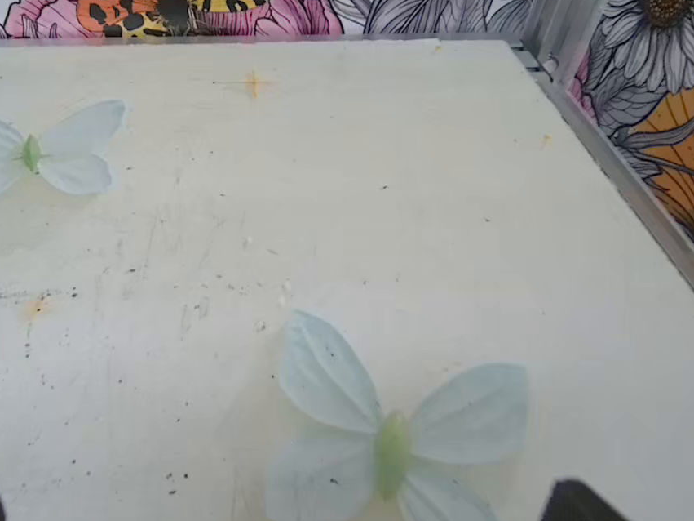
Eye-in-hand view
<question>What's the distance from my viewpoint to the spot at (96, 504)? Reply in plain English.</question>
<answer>In camera coordinates, the spot at (96, 504) has a depth of 18.9 centimetres.</answer>
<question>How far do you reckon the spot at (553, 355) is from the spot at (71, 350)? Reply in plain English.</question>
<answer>The actual distance between the spot at (553, 355) and the spot at (71, 350) is close to 20.4 centimetres.</answer>
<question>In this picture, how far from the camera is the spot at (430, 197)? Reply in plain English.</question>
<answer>The range from the camera to the spot at (430, 197) is 30.7 centimetres.</answer>
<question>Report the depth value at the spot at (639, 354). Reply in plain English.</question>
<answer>The spot at (639, 354) has a depth from the camera of 26.3 centimetres.</answer>
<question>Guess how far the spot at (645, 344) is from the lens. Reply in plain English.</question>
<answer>Seen from the camera, the spot at (645, 344) lies at a depth of 26.7 centimetres.</answer>
